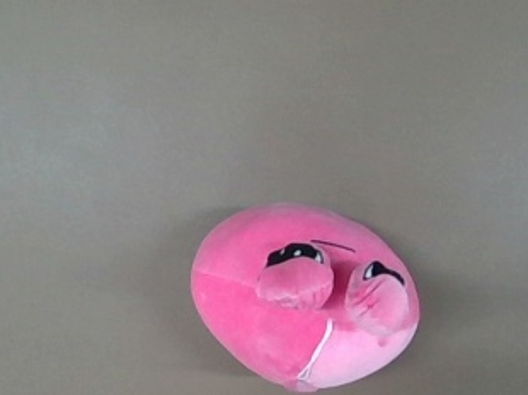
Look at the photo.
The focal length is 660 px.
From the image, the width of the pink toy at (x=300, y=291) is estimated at 17.3 centimetres.
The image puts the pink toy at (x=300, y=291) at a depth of 43.1 centimetres.
